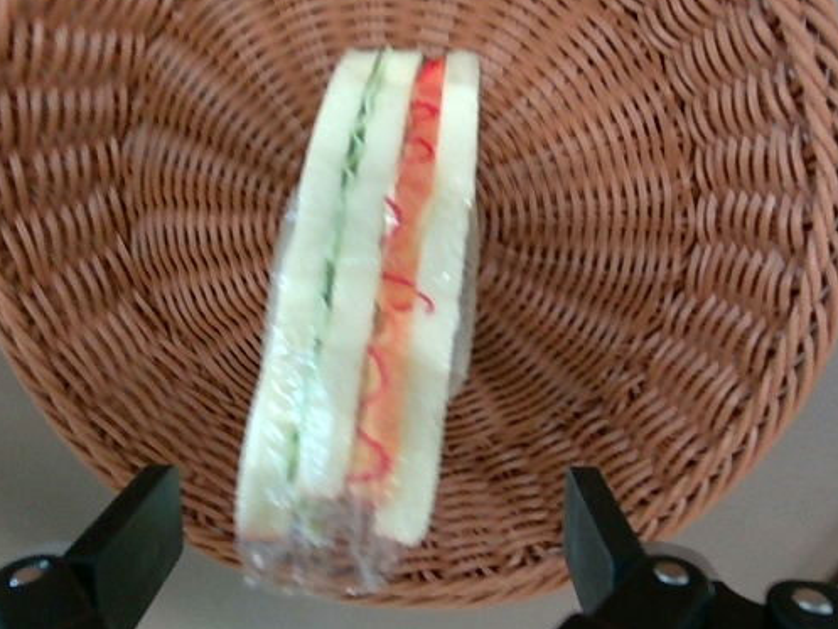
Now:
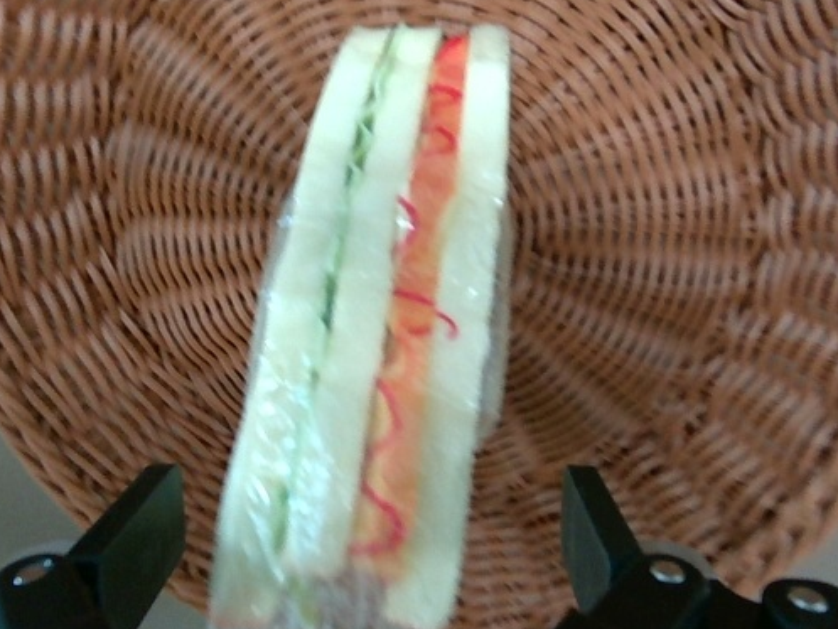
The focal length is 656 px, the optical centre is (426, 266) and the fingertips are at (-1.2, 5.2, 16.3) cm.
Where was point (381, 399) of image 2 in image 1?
[372, 361]
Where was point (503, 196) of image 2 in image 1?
[472, 197]
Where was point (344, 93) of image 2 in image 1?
[340, 108]
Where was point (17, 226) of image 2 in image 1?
[47, 216]
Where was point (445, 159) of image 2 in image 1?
[425, 166]
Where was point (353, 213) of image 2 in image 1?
[348, 210]
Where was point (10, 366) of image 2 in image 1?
[42, 340]
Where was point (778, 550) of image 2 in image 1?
[698, 492]
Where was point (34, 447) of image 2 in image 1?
[63, 411]
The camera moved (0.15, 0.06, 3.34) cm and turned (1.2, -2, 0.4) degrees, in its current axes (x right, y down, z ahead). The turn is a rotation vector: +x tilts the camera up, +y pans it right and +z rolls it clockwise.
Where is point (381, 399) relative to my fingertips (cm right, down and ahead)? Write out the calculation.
In image 1: (372, 361)
Lens distortion: small
Without the rotation = (372, 361) rotated by (-1.2, 2, -0.4) degrees = (396, 375)
Disparity in y = 375 − 399 = -24 px
Pixels from centre = 375 − 266 = 109 px
Depth = (focal length × move down − pixels from centre × move ahead) / disparity = (656 × 0.06 − 109 × 3.34) / (-24) = (39.36 − 364.06) / (-24) = -324.7 / (-24) = 13.5 cm
Right of the camera = (x − centre x) × depth / focal length = (381 − 426) × 13.5 / 656 = -0.9 cm
Down from the camera = (y − centre y) × depth / focal length = (399 − 266) × 13.5 / 656 = 2.7 cm
From the fingertips = (right, down, depth) − fingertips = (-0.9, 2.7, 13.5) − (-1.2, 5.2, 16.3) = (0.3, -2.5, -2.8) cm
Between the fingers? no
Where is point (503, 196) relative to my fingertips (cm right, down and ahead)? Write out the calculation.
In image 1: (472, 197)
Lens distortion: small
Without the rotation = (472, 197) rotated by (-1.2, 2, -0.4) degrees = (495, 210)
Disparity in y = 210 − 196 = 14 px
Pixels from centre = 210 − 266 = -56 px
Depth = (focal length × move down − pixels from centre × move ahead) / disparity = (656 × 0.06 − (-56) × 3.34) / 14 = (39.36 − (-187.04)) / 14 = 226.4 / 14 = 16.2 cm
Right of the camera = (x − centre x) × depth / focal length = (503 − 426) × 16.2 / 656 = 1.9 cm
Down from the camera = (y − centre y) × depth / focal length = (196 − 266) × 16.2 / 656 = -1.7 cm
From the fingertips = (right, down, depth) − fingertips = (1.9, -1.7, 16.2) − (-1.2, 5.2, 16.3) = (3.1, -6.9, -0.1) cm
Between the fingers? no
